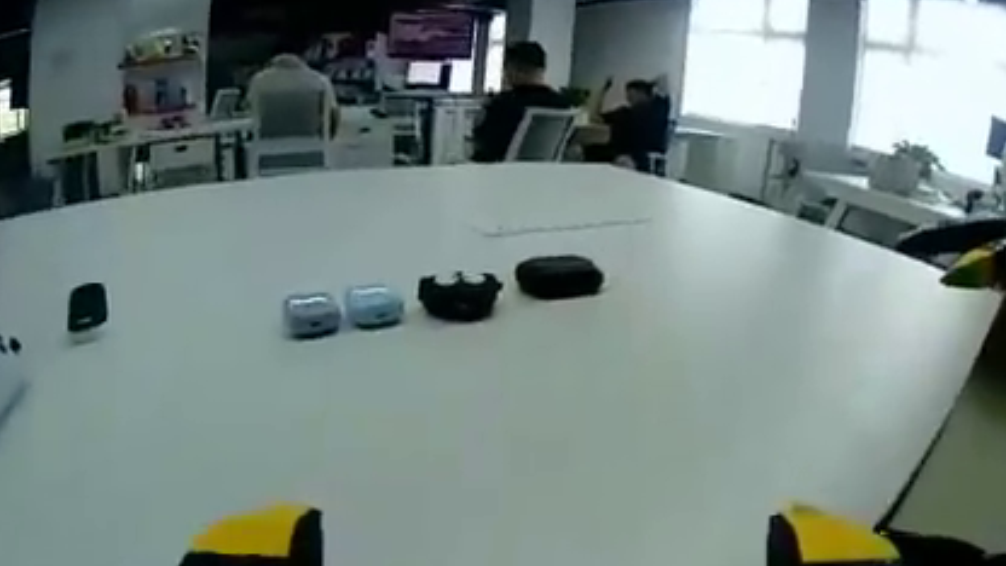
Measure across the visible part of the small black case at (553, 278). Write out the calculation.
Physical size ≈ 8.9 cm
Edge pixels: (516, 278), (603, 278)
Size in pixels = 603 - 516 = 87 px
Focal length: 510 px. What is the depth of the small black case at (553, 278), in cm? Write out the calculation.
Distance = focal length * physical size / size in pixels = 510 * 8.9 / 87 = 52.2 cm
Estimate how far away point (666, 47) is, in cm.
562.2
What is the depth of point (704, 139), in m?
4.775
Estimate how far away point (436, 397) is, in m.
0.329
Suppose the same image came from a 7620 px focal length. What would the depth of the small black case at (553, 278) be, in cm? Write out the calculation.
Distance = focal length * physical size / size in pixels = 7620 * 8.9 / 87 = 779.5 cm
